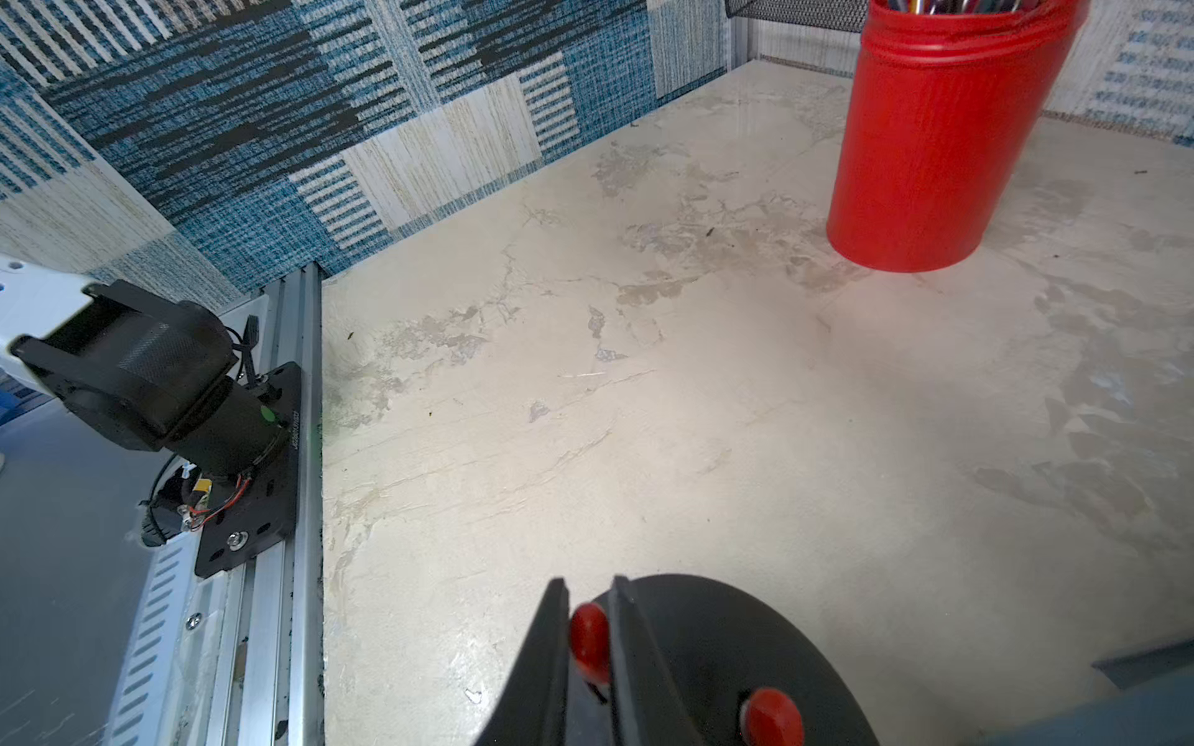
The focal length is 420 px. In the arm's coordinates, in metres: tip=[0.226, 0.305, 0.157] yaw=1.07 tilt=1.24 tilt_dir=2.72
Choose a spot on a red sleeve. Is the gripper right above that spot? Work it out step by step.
Red sleeve: at (590, 636)
Spot straight below the gripper: (593, 608)
Offset right in the image ~ 0.002 m
Offset up in the image ~ -0.007 m
Image right, in the arm's axes = (cos(yaw), sin(yaw)) = (cos(1.07), sin(1.07)) = (0.480, 0.877)
Image up, in the arm's axes = (-sin(yaw), cos(yaw)) = (-0.877, 0.480)
Move = offset right * image right + offset up * image up = 0.002 * (0.480, 0.877) + (-0.007) * (-0.877, 0.480) = (0.007, -0.002) m
Target = tip + move = (0.226, 0.305) + (0.007, -0.002) = (0.233, 0.303) m
Distance to move = sqrt(0.007**2 + (-0.002)**2) = 0.007 m
Lined up (within 0.02 m)? 0.007 < 0.02, so yes
